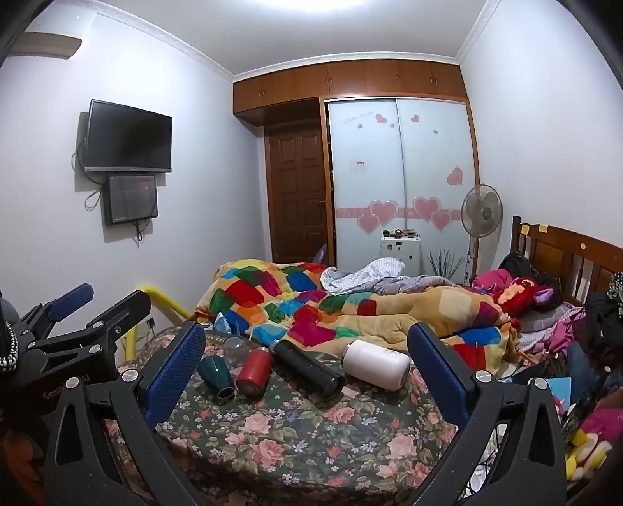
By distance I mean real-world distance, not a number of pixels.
The Euclidean distance from the spot at pixel 301,427 to the spot at pixel 365,78 measures 8.9 feet.
Of the two, the spot at pixel 291,408 and the spot at pixel 450,225, the one nearest the camera is the spot at pixel 291,408.
From the camera's viewpoint, the farther of the spot at pixel 301,427 and the spot at pixel 425,224 is the spot at pixel 425,224.
The spot at pixel 365,78 lies at roughly 6.3 feet from the camera.
